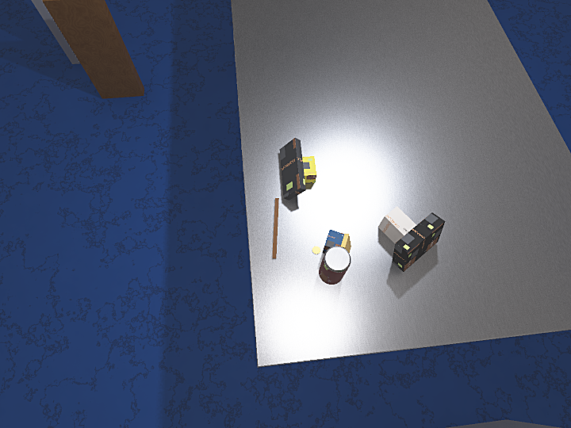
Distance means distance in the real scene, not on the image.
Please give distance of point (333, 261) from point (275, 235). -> 22 centimeters
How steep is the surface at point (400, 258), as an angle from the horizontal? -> 90°
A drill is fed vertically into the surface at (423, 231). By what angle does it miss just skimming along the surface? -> 75°
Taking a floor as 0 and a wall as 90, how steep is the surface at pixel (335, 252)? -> 1°
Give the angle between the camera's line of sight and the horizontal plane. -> 64°
